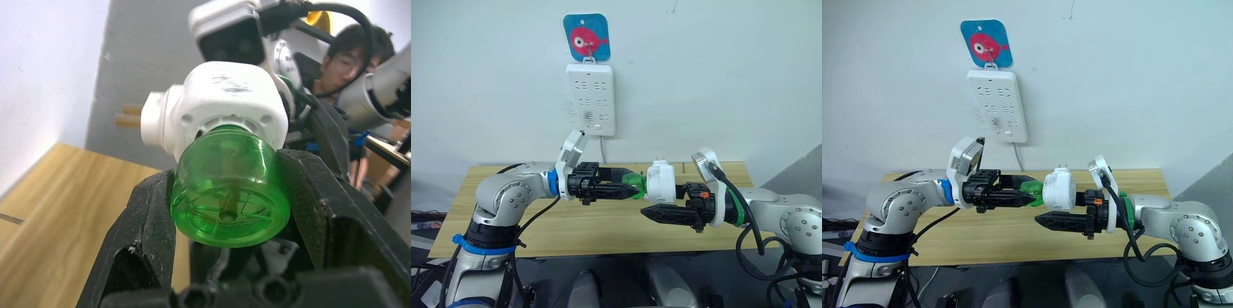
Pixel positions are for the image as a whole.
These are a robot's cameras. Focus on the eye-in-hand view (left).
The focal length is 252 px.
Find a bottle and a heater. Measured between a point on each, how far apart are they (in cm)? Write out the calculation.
Bottle: pixel (224, 193), depth ≈ 8.8 cm
Heater: pixel (224, 106), depth ≈ 11.0 cm
Gap in the image plane ≈ 3.5 cm
Depth gap = 11.0 - 8.8 = 2.2 cm
Distance = sqrt(gap in the image plane^2 + depth gap^2) = sqrt(3.5^2 + 2.2^2) = 4.1 cm
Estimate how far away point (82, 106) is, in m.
0.508
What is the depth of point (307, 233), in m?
0.075
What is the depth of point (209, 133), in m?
0.103
